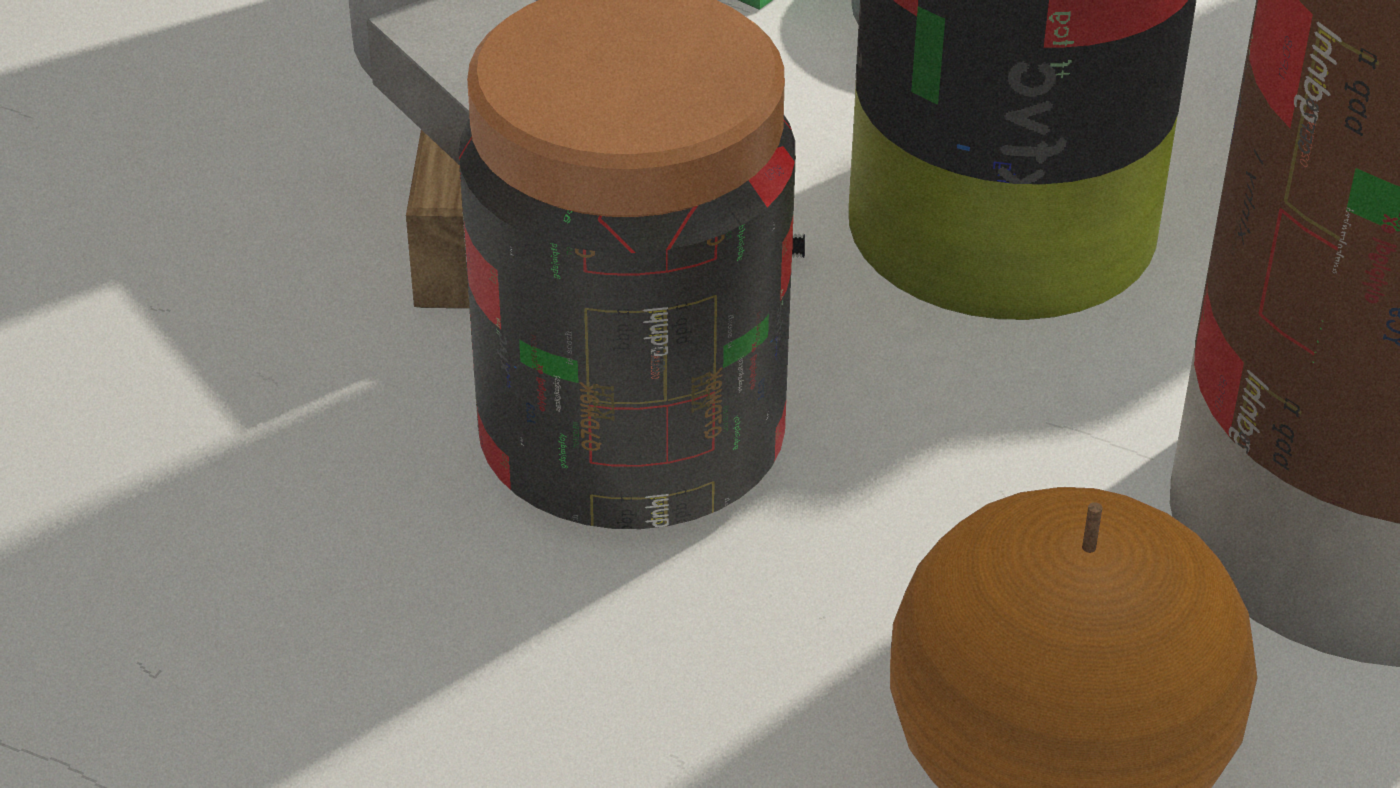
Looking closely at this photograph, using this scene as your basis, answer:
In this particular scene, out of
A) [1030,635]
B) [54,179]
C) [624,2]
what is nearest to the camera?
[1030,635]

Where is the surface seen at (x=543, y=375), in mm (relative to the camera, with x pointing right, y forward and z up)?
(-32, 517, 4)

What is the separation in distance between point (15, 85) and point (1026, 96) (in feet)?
0.900

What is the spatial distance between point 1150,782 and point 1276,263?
0.332ft

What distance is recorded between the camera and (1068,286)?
1.958 ft

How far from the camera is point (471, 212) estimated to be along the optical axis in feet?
1.668

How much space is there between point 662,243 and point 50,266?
19.3cm

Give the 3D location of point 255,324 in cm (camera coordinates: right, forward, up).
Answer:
(-10.4, 59.8, 1.6)

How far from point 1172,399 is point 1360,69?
152mm

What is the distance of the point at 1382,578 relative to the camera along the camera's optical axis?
50.5 cm

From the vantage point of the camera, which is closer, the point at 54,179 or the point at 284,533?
the point at 284,533

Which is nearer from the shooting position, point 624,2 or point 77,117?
point 624,2

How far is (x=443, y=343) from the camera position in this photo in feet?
1.948

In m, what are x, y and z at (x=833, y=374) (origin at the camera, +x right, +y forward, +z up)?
(0.031, 0.587, 0.004)

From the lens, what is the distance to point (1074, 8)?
21.40 inches

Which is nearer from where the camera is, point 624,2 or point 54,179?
point 624,2

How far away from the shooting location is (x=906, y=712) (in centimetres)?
47.0

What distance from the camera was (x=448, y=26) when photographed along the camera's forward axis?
0.604 m

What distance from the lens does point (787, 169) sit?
0.509m

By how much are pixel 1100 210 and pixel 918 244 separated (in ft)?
0.141

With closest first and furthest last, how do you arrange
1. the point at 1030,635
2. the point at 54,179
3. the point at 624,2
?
the point at 1030,635, the point at 624,2, the point at 54,179

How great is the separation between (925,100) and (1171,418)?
91 millimetres

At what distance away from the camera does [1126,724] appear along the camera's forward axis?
1.464 feet
